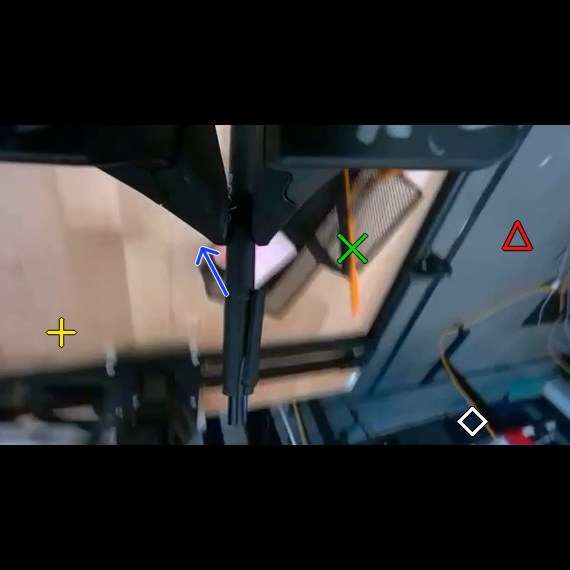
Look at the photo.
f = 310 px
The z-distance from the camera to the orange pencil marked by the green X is 29.4 cm.
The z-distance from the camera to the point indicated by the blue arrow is 34.8 cm.
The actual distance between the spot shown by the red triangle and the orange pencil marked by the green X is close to 206.8 cm.
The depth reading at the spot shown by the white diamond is 302.9 cm.
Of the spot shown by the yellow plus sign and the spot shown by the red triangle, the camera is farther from the spot shown by the red triangle.
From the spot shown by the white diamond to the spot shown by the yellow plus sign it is 363.2 cm.
